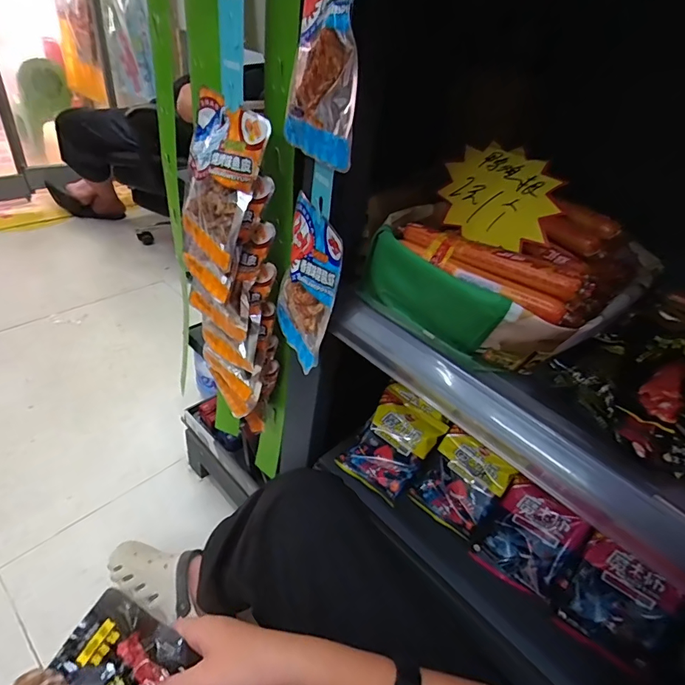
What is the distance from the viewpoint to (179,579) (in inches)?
32.60

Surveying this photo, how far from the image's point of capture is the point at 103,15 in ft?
5.958

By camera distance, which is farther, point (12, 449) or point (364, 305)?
point (12, 449)

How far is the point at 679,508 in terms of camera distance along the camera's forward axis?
30.9 centimetres

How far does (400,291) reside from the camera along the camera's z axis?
0.410 metres

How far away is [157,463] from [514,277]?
40.66 inches

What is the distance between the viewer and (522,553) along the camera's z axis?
557 millimetres

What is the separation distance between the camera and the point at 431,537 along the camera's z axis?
1.954ft

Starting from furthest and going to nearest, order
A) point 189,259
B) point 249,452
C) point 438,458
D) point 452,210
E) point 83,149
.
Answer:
point 83,149
point 249,452
point 438,458
point 189,259
point 452,210

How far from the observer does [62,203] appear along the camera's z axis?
6.888 ft

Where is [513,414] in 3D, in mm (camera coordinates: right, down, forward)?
(142, 60, 364)

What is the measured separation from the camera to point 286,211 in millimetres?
499

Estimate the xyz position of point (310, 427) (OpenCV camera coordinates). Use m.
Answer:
(-0.046, 0.122, 0.624)

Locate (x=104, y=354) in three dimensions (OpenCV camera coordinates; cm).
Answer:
(-75.7, 3.9, 139.1)

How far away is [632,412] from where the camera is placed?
354 mm

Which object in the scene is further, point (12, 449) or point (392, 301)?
point (12, 449)

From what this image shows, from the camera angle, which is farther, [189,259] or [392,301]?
[189,259]

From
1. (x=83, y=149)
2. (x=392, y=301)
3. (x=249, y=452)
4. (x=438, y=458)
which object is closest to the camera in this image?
(x=392, y=301)

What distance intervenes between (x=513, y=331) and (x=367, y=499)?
364 mm

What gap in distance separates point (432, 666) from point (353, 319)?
329 mm

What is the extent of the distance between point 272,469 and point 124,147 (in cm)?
151.7

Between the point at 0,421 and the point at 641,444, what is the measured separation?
4.545ft

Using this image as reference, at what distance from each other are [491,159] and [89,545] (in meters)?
1.060
